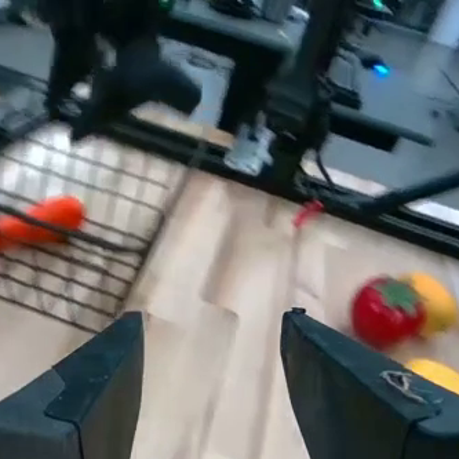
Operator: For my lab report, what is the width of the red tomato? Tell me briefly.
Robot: The red tomato has a width of 70mm.
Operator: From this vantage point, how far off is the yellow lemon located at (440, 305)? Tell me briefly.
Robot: The range from the camera to the yellow lemon located at (440, 305) is 462mm.
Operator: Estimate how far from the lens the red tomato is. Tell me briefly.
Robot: The range from the camera to the red tomato is 431mm.
